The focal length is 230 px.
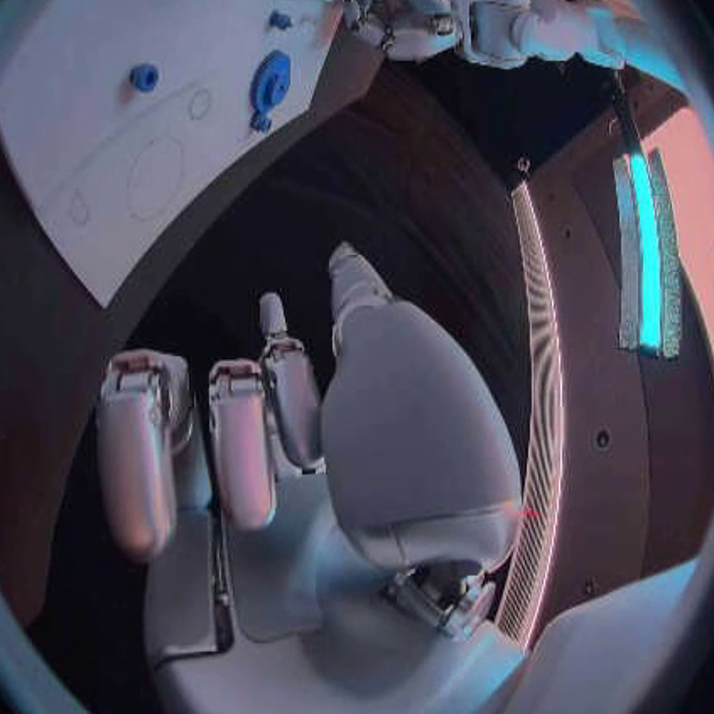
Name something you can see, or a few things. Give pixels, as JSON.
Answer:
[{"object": "board", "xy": [125, 86]}]

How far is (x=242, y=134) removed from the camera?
196mm

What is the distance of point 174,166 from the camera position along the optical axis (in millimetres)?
130

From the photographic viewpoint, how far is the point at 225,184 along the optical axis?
246 millimetres

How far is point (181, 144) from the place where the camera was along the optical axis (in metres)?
0.123

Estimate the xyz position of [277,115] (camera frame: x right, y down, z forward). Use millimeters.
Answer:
(-108, -276, 238)

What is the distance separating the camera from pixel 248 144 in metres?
0.223

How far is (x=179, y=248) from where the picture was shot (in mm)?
222

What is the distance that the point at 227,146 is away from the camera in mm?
185

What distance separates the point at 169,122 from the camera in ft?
0.318
